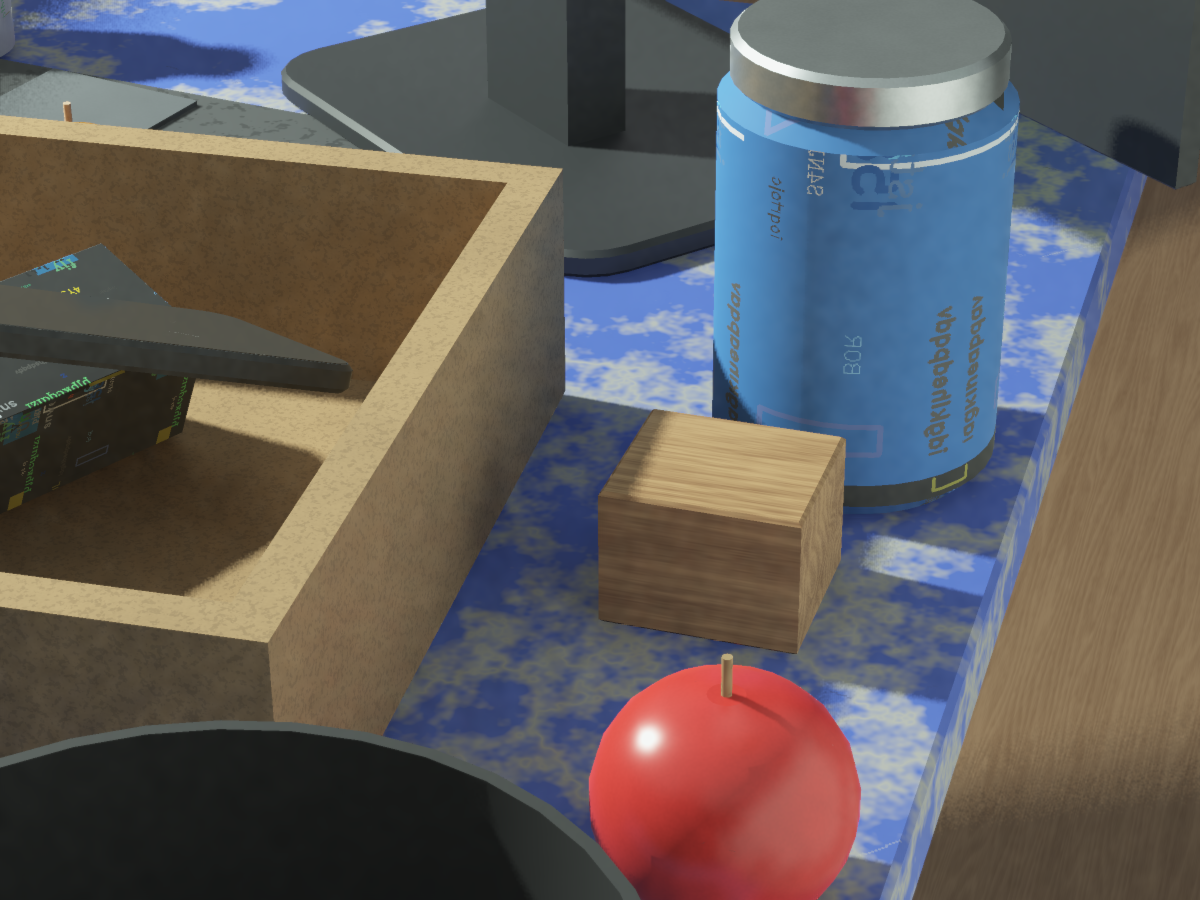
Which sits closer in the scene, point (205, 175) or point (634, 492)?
point (634, 492)

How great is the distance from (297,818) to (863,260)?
26.9cm

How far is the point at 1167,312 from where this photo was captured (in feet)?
7.972

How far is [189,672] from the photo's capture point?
619 mm

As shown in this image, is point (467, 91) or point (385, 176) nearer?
point (385, 176)

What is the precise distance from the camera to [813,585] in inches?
29.41

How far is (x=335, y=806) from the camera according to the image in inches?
21.87

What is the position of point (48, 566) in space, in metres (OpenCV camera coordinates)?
(-0.153, 0.032, 0.773)

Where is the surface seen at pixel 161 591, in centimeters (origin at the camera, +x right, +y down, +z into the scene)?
(-12.0, 3.9, 76.1)

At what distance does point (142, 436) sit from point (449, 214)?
0.367 ft

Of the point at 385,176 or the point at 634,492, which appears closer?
the point at 634,492

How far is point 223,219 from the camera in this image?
0.850m

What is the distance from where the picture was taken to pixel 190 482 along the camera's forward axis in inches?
31.98

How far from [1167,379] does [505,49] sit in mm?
1395

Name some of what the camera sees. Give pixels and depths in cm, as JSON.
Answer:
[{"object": "block", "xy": [721, 530], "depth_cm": 72.8}, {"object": "jar", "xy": [866, 235], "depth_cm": 75.3}]

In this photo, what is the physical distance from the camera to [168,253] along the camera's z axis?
861mm

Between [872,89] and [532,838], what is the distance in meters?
0.279

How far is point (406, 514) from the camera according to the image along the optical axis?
2.317 ft
